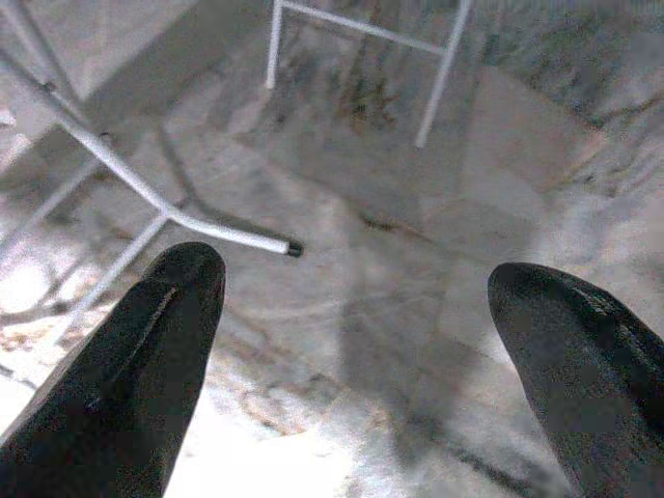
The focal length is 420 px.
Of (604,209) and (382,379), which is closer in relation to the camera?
(382,379)

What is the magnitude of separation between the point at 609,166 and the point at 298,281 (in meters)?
0.653

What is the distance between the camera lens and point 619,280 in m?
0.739

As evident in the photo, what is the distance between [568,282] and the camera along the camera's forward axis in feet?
0.256

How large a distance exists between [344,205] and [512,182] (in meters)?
0.336

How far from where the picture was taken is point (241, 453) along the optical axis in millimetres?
659

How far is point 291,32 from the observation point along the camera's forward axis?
3.546 ft

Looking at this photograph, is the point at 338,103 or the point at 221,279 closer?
the point at 221,279

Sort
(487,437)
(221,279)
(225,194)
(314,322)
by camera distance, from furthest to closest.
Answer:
(225,194), (314,322), (487,437), (221,279)

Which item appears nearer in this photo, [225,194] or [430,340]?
[430,340]

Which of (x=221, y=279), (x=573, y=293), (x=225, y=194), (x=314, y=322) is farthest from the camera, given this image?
(x=225, y=194)

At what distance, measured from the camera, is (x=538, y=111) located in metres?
0.897

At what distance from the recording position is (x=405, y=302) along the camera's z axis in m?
0.745

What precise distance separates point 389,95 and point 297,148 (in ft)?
0.805

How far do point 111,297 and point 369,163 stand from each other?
55.9 cm

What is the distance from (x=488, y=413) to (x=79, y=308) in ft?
2.354

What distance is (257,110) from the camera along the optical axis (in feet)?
3.151

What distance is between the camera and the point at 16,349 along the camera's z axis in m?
0.760

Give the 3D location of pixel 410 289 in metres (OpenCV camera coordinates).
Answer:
(0.133, 0.072, 0.755)

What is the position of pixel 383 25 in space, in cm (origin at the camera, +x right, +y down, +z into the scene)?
(12.2, -57.0, 106.9)

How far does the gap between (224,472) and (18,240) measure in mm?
541

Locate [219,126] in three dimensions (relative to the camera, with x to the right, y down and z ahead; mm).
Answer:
(-260, -278, 948)

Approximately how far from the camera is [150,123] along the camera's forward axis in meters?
0.970
